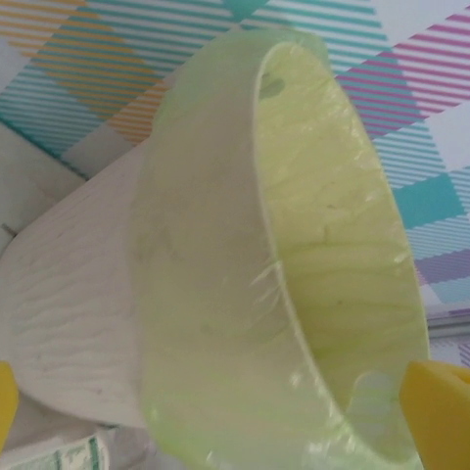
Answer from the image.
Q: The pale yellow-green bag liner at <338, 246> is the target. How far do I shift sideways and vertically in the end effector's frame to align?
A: Right 0.131 m and down 0.103 m
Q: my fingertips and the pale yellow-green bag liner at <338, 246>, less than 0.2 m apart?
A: No
